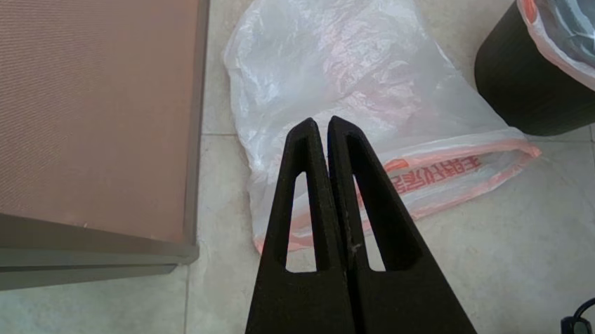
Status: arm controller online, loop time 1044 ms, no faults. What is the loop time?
1044 ms
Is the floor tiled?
Yes, it is.
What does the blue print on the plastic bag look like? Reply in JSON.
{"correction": "The print on the bag is red, not blue", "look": "a line of lettering near the bag's opening"}
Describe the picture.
A black two-fingered gripper points over a pale floor where a translucent white plastic bag lies, with a dark lined bin at the upper right and a brownish flat-topped piece of furniture on the left.
Camera-to-new bag @ x=342, y=50 range? [mm]
Roughly 663 mm.
